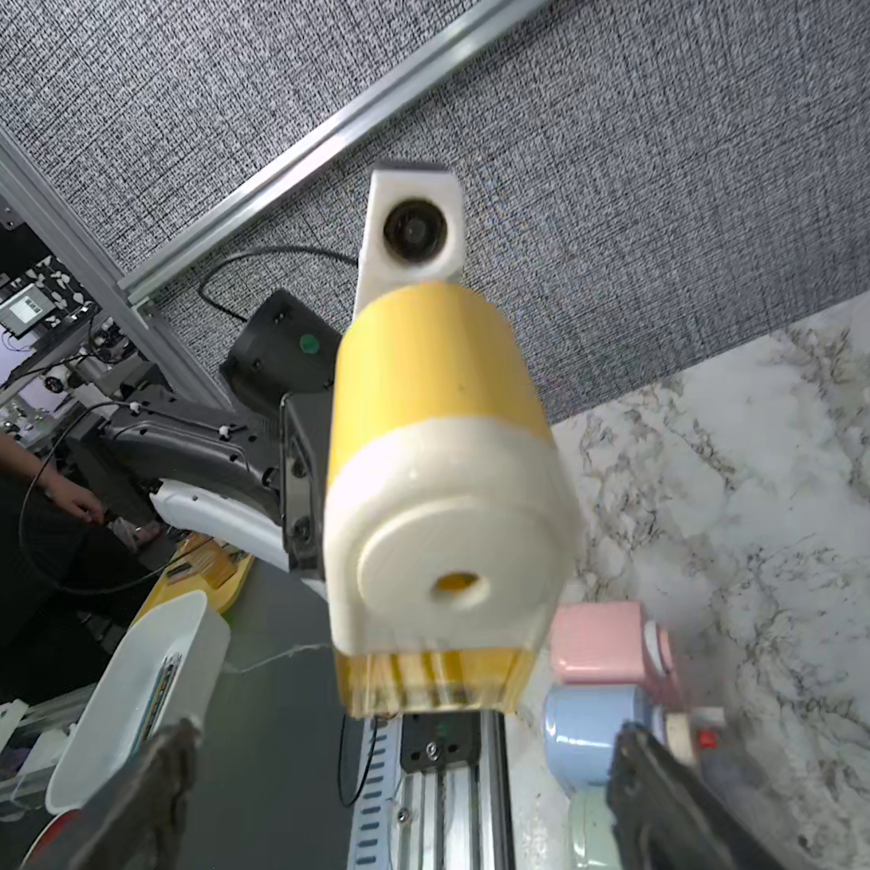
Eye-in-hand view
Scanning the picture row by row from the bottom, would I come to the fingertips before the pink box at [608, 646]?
Yes.
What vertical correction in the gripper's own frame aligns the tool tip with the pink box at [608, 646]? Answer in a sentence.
For the arm to point straight at the pink box at [608, 646], its up/down shift in the gripper's own frame is 17.6 cm down.
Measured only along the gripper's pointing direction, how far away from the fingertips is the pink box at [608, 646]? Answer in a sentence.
Moving straight along its axis, the tool tip reaches the level of the pink box at [608, 646] after 20.3 cm.
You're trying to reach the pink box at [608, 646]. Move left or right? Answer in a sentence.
To grasp the pink box at [608, 646], the jaws have to slide right.
